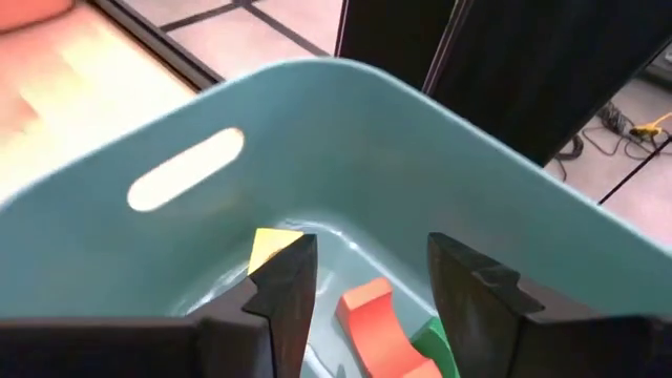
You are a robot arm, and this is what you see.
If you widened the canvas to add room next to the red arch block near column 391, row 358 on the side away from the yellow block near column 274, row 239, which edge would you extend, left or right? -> Right.
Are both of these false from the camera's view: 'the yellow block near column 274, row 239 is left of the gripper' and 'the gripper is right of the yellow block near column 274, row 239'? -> No.
